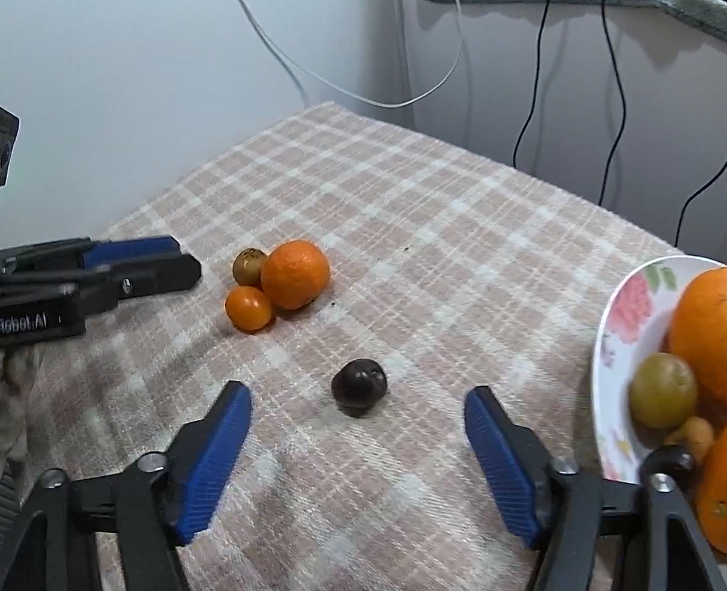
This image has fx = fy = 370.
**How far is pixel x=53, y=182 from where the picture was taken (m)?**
0.247 m

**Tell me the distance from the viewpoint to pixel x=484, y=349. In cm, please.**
17.5 cm

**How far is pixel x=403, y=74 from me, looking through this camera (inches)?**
19.4 in

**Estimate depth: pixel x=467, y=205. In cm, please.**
24.6 cm

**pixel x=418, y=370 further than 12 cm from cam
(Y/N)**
Y

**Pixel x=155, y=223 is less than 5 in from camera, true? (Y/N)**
N

